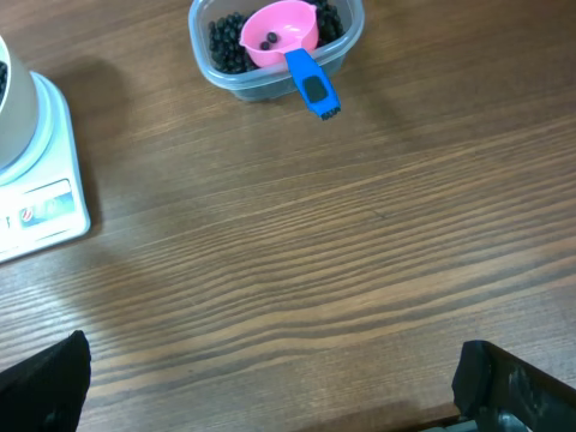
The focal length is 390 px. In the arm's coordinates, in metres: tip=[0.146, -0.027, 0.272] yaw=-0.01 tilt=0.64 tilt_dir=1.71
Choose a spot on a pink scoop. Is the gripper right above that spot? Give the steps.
Pink scoop: at (287, 18)
Going straight down, the gripper lands at: (314, 313)
Error right in the picture ~ -0.021 m
Error up in the picture ~ 0.290 m
Picture right, in the arm's axes = (cos(yaw), sin(yaw)) = (cos(-0.01), sin(-0.01)) = (1.000, -0.010)
Picture up, in the arm's axes = (-sin(yaw), cos(yaw)) = (0.010, 1.000)
Move = error right * picture right + error up * picture up = -0.021 * (1.000, -0.010) + 0.290 * (0.010, 1.000) = (-0.018, 0.290) m
New position = tip + move = (0.146, -0.027) + (-0.018, 0.290) = (0.128, 0.263) m
Distance to move = sqrt((-0.018)**2 + 0.290**2) = 0.291 m
Lined up (within 0.02 m)? 0.291 >= 0.02, so no
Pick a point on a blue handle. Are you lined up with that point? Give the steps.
Blue handle: at (313, 84)
Going straight down, the gripper lands at: (314, 313)
Error right in the picture ~ 0.005 m
Error up in the picture ~ 0.186 m
Picture right, in the arm's axes = (cos(yaw), sin(yaw)) = (cos(-0.01), sin(-0.01)) = (1.000, -0.010)
Picture up, in the arm's axes = (-sin(yaw), cos(yaw)) = (0.010, 1.000)
Move = error right * picture right + error up * picture up = 0.005 * (1.000, -0.010) + 0.186 * (0.010, 1.000) = (0.007, 0.186) m
New position = tip + move = (0.146, -0.027) + (0.007, 0.186) = (0.153, 0.159) m
Distance to move = sqrt(0.007**2 + 0.186**2) = 0.186 m
Lined up (within 0.02 m)? 0.186 >= 0.02, so no
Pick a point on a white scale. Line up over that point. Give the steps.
White scale: at (17, 210)
Going straight down, the gripper lands at: (314, 313)
Error right in the picture ~ -0.317 m
Error up in the picture ~ 0.105 m
Picture right, in the arm's axes = (cos(yaw), sin(yaw)) = (cos(-0.01), sin(-0.01)) = (1.000, -0.010)
Picture up, in the arm's axes = (-sin(yaw), cos(yaw)) = (0.010, 1.000)
Move = error right * picture right + error up * picture up = -0.317 * (1.000, -0.010) + 0.105 * (0.010, 1.000) = (-0.316, 0.108) m
New position = tip + move = (0.146, -0.027) + (-0.316, 0.108) = (-0.170, 0.081) m
Distance to move = sqrt((-0.316)**2 + 0.108**2) = 0.334 m
Lined up before moving (within 0.02 m)? 0.334 >= 0.02, so no
